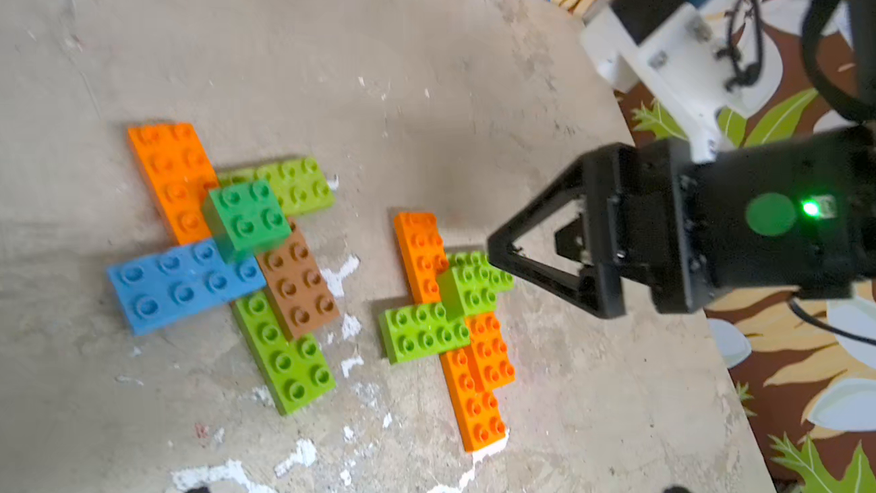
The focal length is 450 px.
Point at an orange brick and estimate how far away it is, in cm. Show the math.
Position in the image: (165, 146)
Edge pixels: (158, 125), (208, 237)
Size in pixels = sqrt((208 - 158)^2 + (237 - 125)^2) = 123 px
Real size ≈ 6.3 cm
Depth = focal length * real size / size in pixels = 450 * 6.3 / 123 = 23.0 cm
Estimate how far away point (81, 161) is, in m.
0.230
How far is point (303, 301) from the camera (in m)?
0.255
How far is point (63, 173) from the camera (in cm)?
22.3
